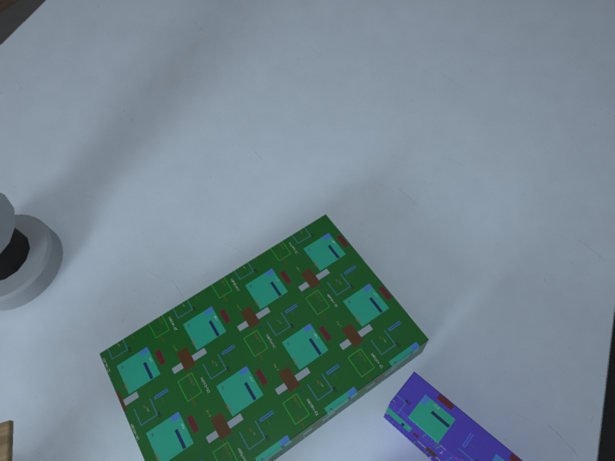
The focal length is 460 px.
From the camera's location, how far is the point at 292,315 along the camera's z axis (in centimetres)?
51.4

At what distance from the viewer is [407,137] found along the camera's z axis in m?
0.691

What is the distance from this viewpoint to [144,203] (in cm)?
67.3

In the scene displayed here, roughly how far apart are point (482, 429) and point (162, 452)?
303 millimetres

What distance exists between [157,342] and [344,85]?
0.489m

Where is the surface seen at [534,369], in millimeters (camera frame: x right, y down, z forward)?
(254, 156, 517)

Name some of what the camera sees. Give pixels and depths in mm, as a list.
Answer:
- box [262, 353]: 496 mm

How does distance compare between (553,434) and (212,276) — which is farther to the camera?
(212,276)

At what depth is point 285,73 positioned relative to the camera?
2.558 feet

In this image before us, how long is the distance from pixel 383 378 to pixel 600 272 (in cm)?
30.1

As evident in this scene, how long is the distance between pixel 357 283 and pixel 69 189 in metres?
0.466

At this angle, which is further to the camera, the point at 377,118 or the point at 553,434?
the point at 377,118

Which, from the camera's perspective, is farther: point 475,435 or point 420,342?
point 420,342

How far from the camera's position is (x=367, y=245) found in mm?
610

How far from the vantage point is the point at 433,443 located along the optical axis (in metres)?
0.410

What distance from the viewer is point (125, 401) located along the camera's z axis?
483 millimetres

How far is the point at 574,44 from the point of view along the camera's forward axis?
2.483 feet

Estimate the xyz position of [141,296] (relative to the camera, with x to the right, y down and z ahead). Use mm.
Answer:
(-215, 85, 601)
